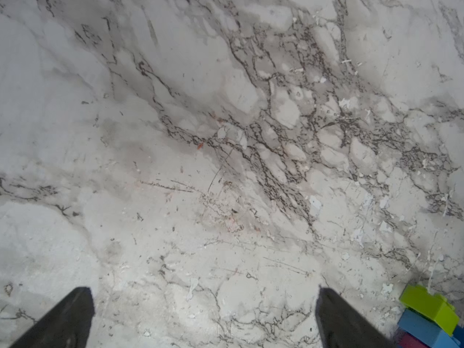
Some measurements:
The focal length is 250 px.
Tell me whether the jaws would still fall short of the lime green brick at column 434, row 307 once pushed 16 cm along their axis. No.
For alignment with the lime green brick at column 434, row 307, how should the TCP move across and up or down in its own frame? Right 22.2 cm and down 13.5 cm.
